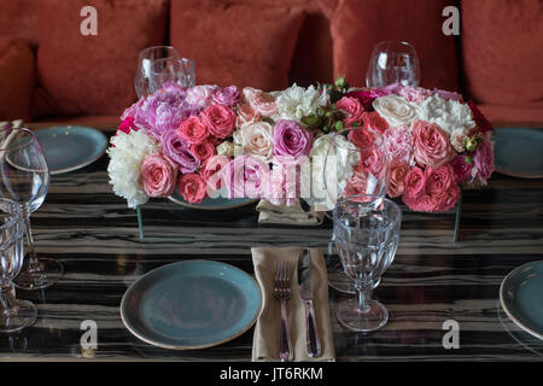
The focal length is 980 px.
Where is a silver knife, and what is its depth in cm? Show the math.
Location: (308, 304)
Edges: (302, 251), (314, 356)
Size in pixels = √((314 - 302)² + (356 - 251)²) = 106 px
Actual size ≈ 15.0 cm
Depth = focal length × actual size / size in pixels = 980 × 15.0 / 106 = 138.7 cm
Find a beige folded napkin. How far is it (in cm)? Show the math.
Location: (293, 306)
Edges: (285, 247), (296, 361)
Size in pixels = √((296 - 285)² + (361 - 247)²) = 115 px
Actual size ≈ 15.7 cm
Depth = focal length × actual size / size in pixels = 980 × 15.7 / 115 = 133.8 cm
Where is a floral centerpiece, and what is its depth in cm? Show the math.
Location: (296, 140)
Edges: (111, 144), (491, 144)
Size in pixels = 491 - 111 = 380 px
Actual size ≈ 56.3 cm
Depth = focal length × actual size / size in pixels = 980 × 56.3 / 380 = 145.2 cm
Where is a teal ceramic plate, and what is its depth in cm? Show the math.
Location: (191, 304)
Edges: (121, 313), (261, 297)
Size in pixels = √((261 - 121)² + (313 - 297)²) = 141 px
Actual size ≈ 19.8 cm
Depth = focal length × actual size / size in pixels = 980 × 19.8 / 141 = 137.6 cm
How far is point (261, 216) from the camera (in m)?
1.577
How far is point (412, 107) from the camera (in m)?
1.494
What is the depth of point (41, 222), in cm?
159.3
